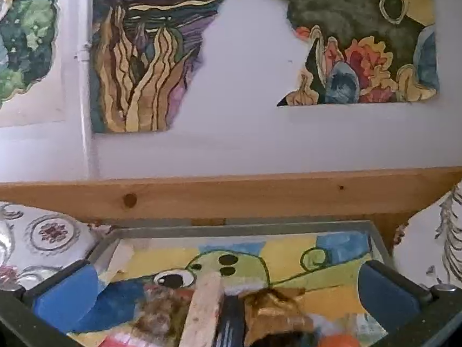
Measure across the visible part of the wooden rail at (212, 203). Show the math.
Physical size ≈ 5.6 cm
Edges: (212, 177), (213, 219)
Apparent size = √((213 − 212)² + (219 − 177)²) = 42 px
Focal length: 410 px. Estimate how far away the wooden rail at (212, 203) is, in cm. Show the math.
Depth = focal length × physical size ÷ apparent size = 410 × 5.6 ÷ 42 = 54.7 cm
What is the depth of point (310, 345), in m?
0.303
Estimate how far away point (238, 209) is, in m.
0.520
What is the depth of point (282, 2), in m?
0.535
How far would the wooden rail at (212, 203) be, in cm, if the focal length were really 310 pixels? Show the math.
Depth = focal length × physical size ÷ apparent size = 310 × 5.6 ÷ 42 = 41.3 cm
